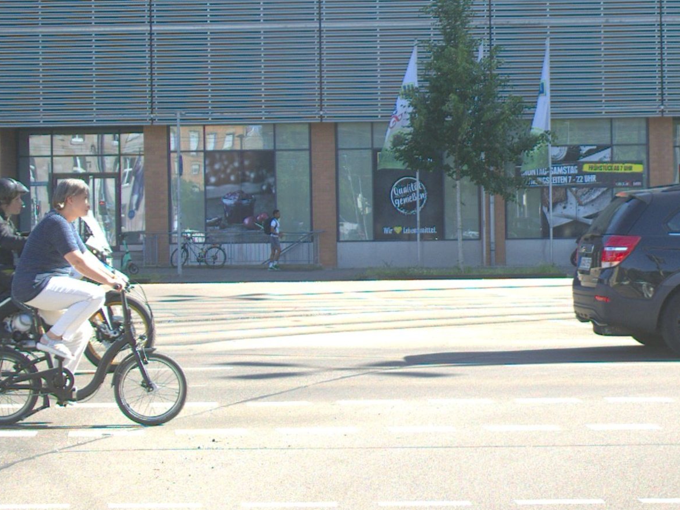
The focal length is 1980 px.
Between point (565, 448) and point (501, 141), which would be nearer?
point (565, 448)

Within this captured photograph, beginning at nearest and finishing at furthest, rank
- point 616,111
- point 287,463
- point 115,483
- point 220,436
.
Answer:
point 115,483 → point 287,463 → point 220,436 → point 616,111

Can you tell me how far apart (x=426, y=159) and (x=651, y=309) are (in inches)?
1379

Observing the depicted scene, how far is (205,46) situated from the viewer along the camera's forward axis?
206ft

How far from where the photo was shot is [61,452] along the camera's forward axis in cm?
1231

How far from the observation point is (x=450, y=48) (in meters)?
54.4

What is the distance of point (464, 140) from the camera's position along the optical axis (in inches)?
2118

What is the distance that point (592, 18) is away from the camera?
61975 millimetres

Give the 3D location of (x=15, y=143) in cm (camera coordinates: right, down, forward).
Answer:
(-1039, -357, 6400)

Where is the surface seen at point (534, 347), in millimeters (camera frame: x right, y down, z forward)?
(2047, 965, 20825)

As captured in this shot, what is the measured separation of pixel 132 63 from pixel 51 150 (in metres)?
4.92

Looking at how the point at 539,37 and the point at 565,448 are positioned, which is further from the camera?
the point at 539,37

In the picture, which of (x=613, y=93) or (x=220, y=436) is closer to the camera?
(x=220, y=436)

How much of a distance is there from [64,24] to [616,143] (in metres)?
17.9

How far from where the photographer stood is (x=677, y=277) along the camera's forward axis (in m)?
19.1

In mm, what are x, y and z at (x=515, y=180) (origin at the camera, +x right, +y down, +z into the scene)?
(4867, -2040, 54739)

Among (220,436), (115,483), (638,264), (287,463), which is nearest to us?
(115,483)

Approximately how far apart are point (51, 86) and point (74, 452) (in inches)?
2044

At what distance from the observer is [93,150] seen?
6627 cm

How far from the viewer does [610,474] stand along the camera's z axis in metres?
11.5

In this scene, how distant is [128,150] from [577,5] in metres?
15.6

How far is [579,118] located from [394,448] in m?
51.0

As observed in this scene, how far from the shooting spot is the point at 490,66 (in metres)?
53.6
